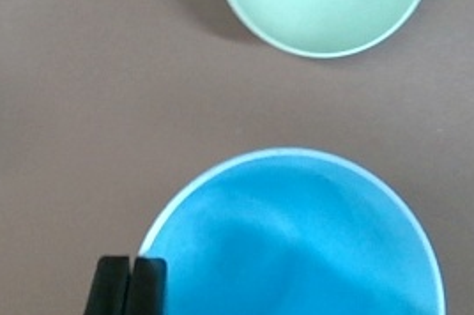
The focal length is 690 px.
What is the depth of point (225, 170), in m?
0.19
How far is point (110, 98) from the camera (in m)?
0.47
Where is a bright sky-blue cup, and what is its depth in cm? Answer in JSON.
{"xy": [296, 253], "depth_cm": 21.3}
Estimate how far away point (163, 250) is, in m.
0.20
